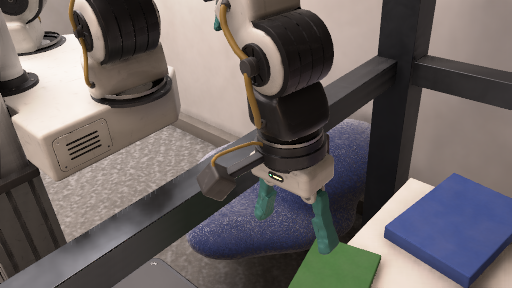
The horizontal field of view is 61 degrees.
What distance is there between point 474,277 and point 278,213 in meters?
0.810

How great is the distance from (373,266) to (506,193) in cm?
101.0

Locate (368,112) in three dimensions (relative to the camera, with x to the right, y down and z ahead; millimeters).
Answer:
(435, -122, 1698)

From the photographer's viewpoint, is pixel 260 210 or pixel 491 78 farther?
pixel 491 78

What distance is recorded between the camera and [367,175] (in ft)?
4.169

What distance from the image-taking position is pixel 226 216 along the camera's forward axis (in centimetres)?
139.1

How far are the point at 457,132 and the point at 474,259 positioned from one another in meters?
0.914

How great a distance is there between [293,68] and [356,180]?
119.0 cm

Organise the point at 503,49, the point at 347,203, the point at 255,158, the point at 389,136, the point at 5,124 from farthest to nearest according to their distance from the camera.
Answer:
the point at 347,203 → the point at 503,49 → the point at 389,136 → the point at 5,124 → the point at 255,158

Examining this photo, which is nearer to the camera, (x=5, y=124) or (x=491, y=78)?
(x=5, y=124)

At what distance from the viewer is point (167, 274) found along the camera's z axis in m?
1.351

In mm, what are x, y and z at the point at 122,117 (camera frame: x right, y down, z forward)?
(-205, -41, 674)

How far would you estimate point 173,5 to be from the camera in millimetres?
2232

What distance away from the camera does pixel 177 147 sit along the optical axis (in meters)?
2.436

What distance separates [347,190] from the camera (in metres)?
1.474

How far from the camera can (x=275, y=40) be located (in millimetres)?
340

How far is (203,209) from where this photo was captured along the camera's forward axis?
0.685 metres

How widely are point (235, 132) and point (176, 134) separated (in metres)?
0.414

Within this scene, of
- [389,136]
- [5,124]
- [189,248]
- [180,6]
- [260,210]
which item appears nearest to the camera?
[260,210]

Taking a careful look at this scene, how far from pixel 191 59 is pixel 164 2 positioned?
31.8 centimetres

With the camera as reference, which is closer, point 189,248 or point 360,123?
point 360,123

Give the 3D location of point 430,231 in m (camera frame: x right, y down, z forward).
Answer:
(0.287, 0.144, 0.721)

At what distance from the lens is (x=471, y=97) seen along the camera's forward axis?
98.1cm
